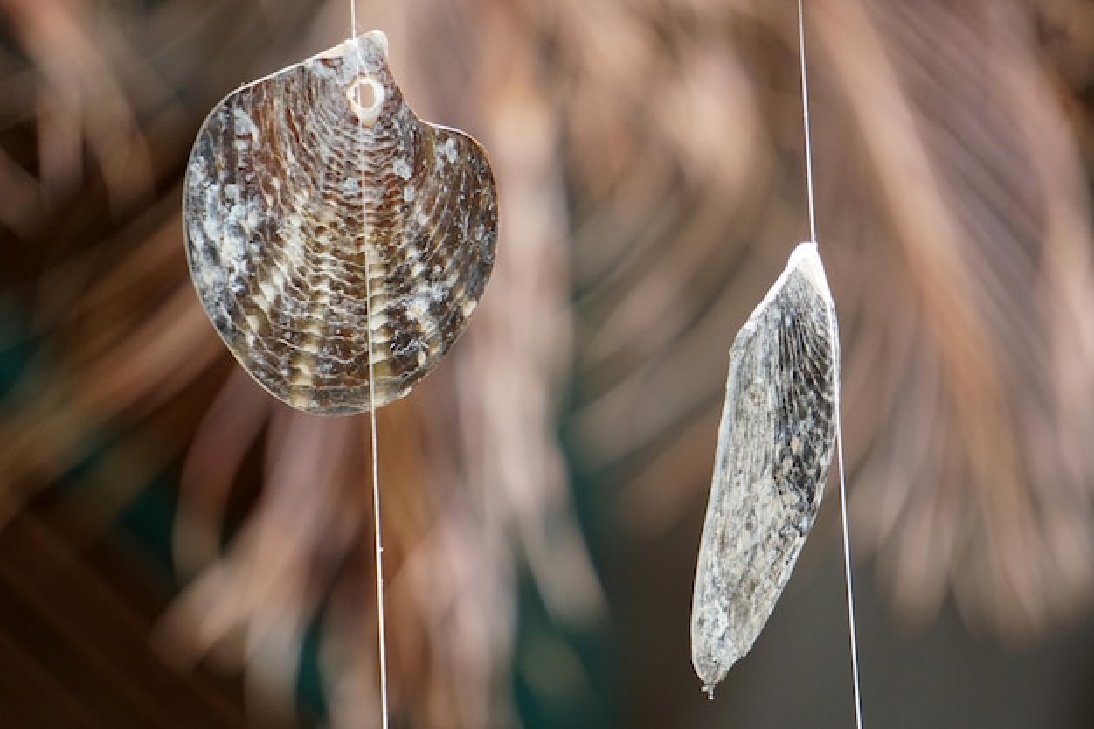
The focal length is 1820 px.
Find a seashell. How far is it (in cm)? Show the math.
Location: (766, 464)
Edges: (713, 694), (815, 243)
Apparent size = sqrt((815 - 713)^2 + (694 - 243)^2) = 462 px
True size: about 8.3 cm
Distance = focal length * true size / apparent size = 1820 * 8.3 / 462 = 32.7 cm
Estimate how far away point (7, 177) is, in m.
0.277
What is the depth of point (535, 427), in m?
0.312
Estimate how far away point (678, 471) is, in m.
0.328
